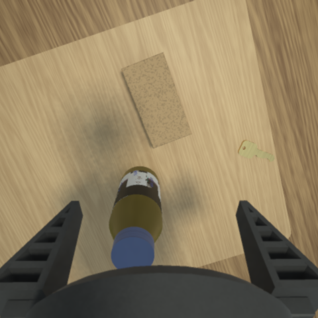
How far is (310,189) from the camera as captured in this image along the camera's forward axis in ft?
1.04

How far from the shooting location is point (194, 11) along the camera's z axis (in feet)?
0.84

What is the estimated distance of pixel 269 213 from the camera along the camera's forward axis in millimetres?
323

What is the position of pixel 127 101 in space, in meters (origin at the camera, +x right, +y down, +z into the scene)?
(-0.033, -0.061, 0.280)

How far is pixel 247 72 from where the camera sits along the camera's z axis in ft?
0.90

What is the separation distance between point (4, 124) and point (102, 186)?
0.12 meters

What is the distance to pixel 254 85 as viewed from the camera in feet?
0.91

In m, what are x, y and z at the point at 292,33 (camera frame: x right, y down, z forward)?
(0.136, -0.128, 0.266)

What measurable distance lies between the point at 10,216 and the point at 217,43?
302 mm

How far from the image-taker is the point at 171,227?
325 mm

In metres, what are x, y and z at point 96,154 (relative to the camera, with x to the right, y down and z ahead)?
(-0.070, -0.005, 0.295)

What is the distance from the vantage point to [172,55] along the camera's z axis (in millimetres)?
268

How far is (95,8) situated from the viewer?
255 millimetres

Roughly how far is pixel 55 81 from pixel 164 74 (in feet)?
0.37

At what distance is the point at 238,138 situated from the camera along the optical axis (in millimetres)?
295
